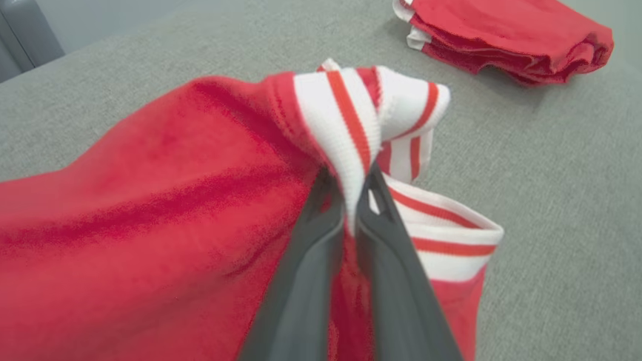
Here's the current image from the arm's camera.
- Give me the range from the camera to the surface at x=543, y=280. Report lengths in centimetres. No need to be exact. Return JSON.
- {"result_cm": 20}
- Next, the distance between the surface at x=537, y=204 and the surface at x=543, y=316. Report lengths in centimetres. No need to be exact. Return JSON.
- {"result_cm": 7}
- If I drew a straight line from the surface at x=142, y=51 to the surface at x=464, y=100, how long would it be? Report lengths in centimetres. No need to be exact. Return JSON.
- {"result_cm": 24}
